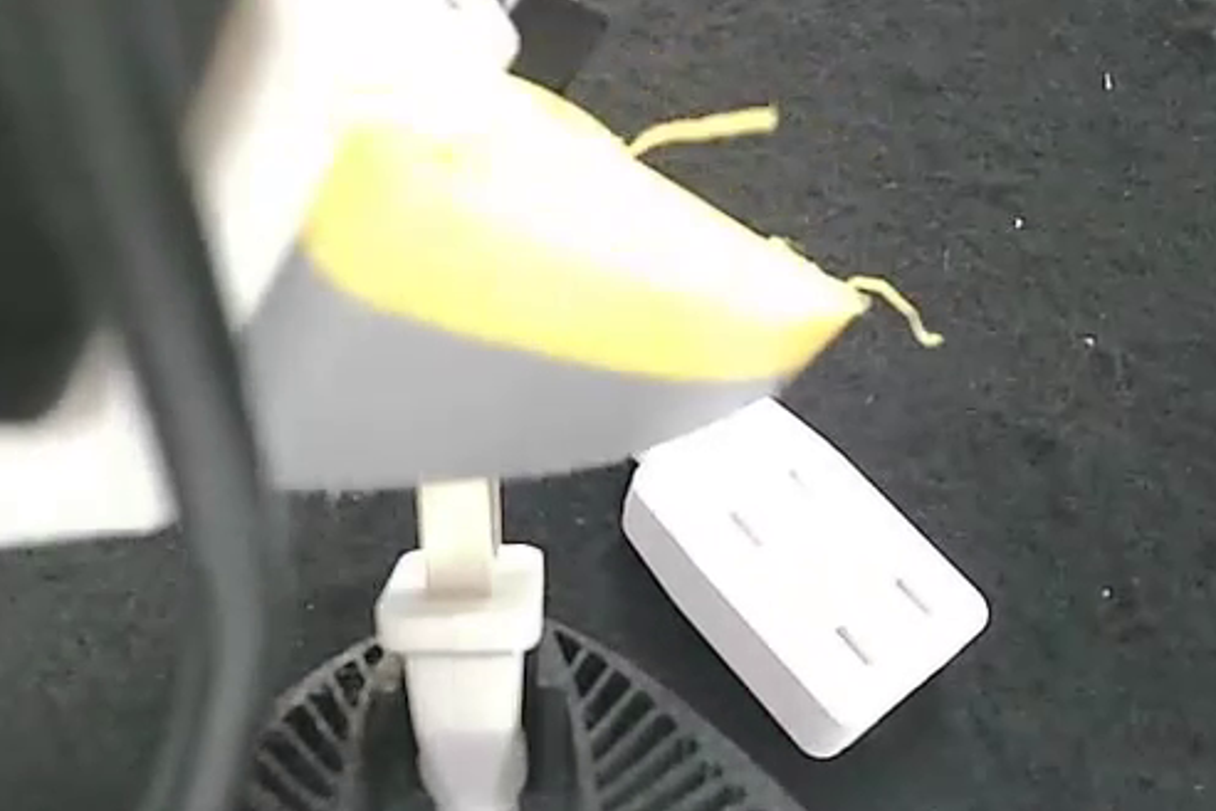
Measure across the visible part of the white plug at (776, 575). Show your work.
Real size ≈ 3.3 cm
Edges: (704, 638), (876, 489)
Size in the image = √((876 − 704)² + (638 − 489)²) = 228 px
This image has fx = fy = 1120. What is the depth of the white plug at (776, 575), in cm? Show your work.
Distance from the camera = focal length × real size / size in the image = 1120 × 3.3 / 228 = 16.2 cm
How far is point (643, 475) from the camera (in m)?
0.163
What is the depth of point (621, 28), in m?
0.217
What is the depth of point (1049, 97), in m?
0.220
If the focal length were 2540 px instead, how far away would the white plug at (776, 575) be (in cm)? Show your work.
Distance from the camera = focal length × real size / size in the image = 2540 × 3.3 / 228 = 36.8 cm
